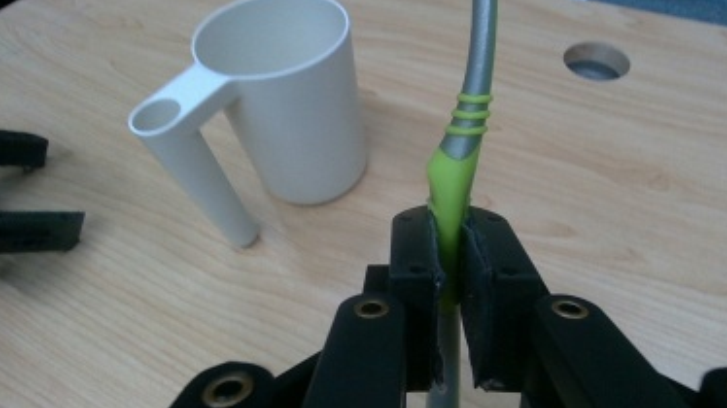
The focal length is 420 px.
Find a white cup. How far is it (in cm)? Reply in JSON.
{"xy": [288, 100], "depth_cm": 19.2}
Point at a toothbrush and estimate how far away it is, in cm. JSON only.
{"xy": [465, 138], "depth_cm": 9.0}
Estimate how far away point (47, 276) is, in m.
0.24
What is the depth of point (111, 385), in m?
0.21
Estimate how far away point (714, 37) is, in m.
0.34
